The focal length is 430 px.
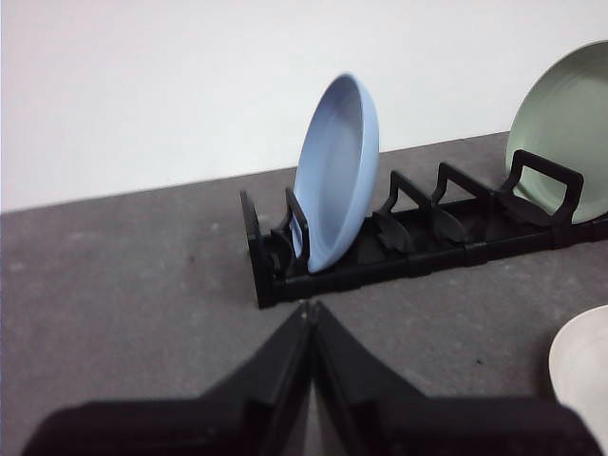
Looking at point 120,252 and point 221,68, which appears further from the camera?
point 221,68

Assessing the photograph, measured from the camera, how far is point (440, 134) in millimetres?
815

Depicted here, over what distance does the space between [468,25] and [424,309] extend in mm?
567

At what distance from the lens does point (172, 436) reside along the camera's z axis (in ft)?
0.169

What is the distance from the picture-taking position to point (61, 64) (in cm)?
62.4

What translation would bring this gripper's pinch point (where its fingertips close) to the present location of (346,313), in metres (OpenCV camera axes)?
(0.032, 0.050, 0.258)

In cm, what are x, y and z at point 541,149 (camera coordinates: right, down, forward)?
(28.5, -9.8, 53.7)

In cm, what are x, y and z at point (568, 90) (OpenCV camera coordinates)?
(30.2, -16.2, 50.9)

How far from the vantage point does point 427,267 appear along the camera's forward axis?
1.413 feet

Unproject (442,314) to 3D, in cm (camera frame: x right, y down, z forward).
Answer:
(11.5, 7.5, 37.8)

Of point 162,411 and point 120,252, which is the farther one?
point 120,252

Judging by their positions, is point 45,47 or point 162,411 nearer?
point 162,411

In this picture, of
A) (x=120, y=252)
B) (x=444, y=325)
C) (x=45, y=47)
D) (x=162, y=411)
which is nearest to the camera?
(x=162, y=411)

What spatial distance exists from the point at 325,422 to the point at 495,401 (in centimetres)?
5.6

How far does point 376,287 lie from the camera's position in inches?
16.57

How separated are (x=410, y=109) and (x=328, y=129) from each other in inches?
14.02

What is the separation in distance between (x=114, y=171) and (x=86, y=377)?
0.436 m

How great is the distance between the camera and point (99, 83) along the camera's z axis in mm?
644

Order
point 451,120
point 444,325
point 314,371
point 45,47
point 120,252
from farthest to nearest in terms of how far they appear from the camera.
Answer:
1. point 451,120
2. point 45,47
3. point 120,252
4. point 444,325
5. point 314,371

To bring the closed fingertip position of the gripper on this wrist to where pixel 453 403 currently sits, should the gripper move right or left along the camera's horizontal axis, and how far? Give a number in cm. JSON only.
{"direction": "right", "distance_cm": 1.9}

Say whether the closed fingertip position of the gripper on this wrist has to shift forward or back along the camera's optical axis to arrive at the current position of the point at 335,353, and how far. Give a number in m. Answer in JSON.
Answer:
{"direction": "back", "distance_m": 0.037}

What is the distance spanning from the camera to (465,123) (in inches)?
32.19

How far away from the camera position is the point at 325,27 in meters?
0.684

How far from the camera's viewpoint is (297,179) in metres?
0.513

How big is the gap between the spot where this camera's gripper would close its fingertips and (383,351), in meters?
0.230

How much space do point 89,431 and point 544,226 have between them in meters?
0.492

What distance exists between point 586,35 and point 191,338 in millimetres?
866
